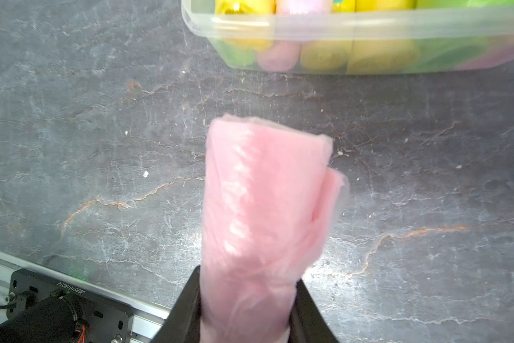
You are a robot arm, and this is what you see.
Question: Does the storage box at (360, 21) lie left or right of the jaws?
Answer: Relative to the end effector, the storage box at (360, 21) falls on the right.

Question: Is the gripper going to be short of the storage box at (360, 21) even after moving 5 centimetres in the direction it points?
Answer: yep

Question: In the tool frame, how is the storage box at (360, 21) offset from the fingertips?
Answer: In the gripper's own frame, the offset from the fingertips to the storage box at (360, 21) is 7.8 centimetres to the right, 11.1 centimetres up and 9.5 centimetres forward.

